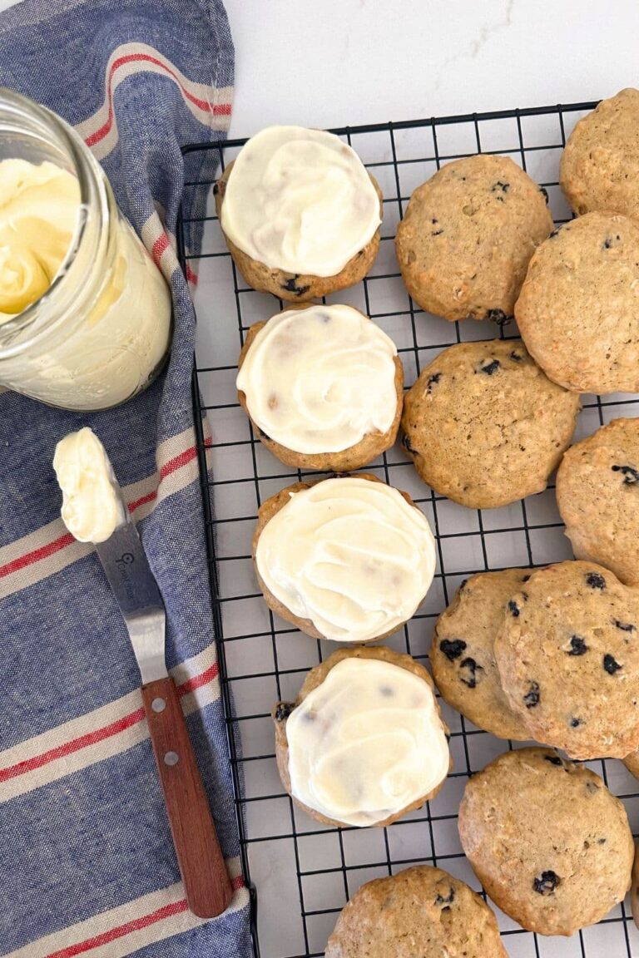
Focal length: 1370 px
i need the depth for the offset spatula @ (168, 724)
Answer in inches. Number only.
20.5

